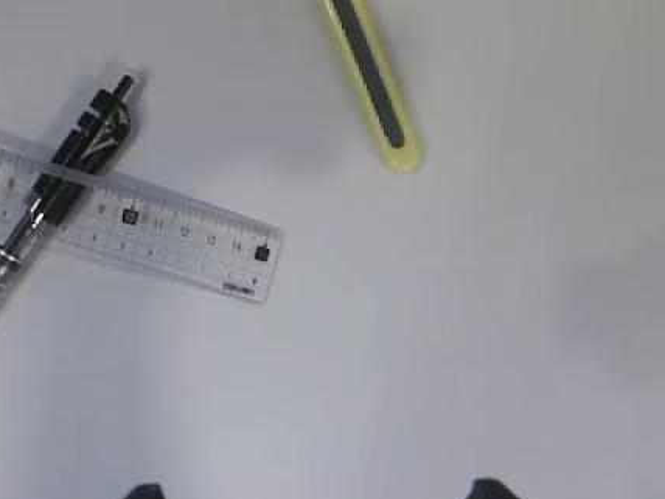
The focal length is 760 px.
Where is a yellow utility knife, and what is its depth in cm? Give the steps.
Location: (364, 53)
Endpoints: (357, 89), (394, 75)
Size in pixels = √((394 - 357)² + (89 - 75)²) = 40 px
True size ≈ 1.5 cm
Distance = focal length × true size / size in pixels = 760 × 1.5 / 40 = 28.5 cm
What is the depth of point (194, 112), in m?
0.279
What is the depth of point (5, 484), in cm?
28.7
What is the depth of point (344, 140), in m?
0.288
